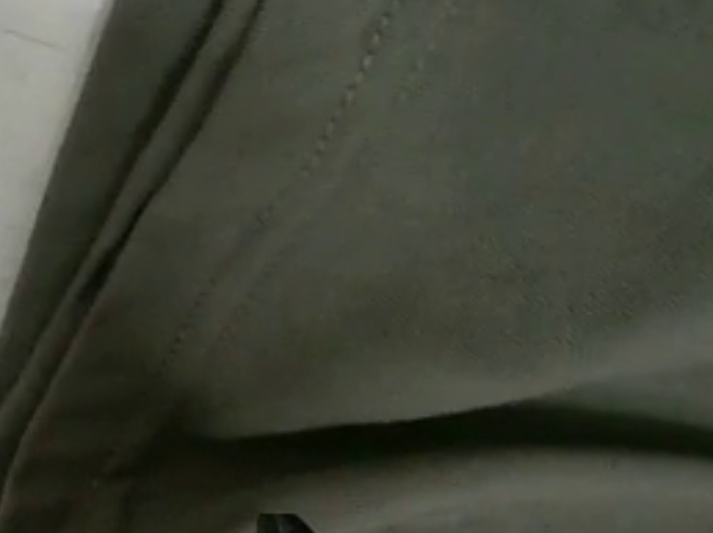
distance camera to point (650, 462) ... 7.2 in
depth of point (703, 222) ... 6.3 in
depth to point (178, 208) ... 5.7 in
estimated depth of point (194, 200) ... 5.7 in
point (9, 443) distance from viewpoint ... 6.3 in
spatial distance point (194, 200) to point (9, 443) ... 2.0 in
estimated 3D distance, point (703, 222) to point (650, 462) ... 1.7 in
